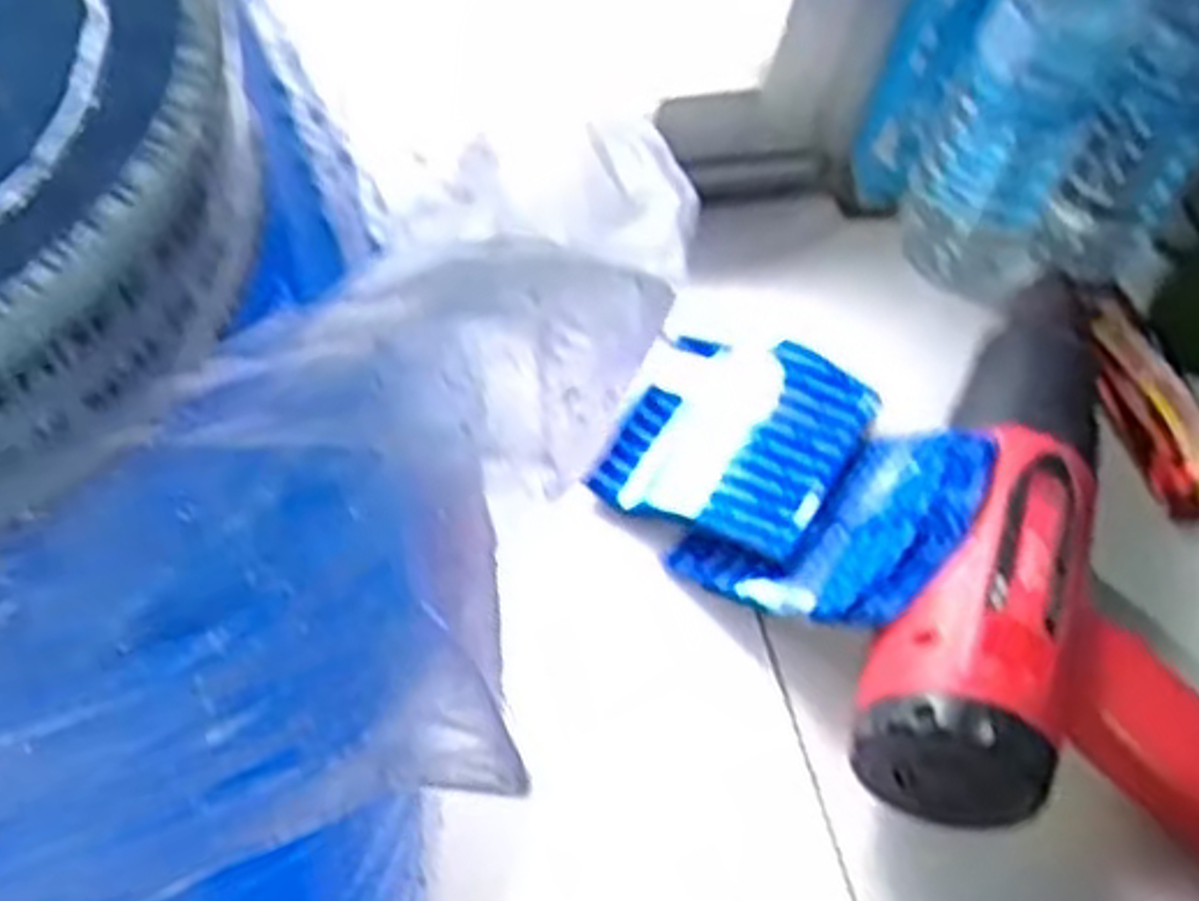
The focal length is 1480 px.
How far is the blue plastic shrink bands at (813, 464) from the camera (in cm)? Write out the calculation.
Endpoints: (628, 404), (944, 564)
Actual size ≈ 15.0 cm
Size in pixels = √((944 − 628)² + (564 − 404)²) = 354 px
Distance = focal length × actual size / size in pixels = 1480 × 15.0 / 354 = 62.7 cm
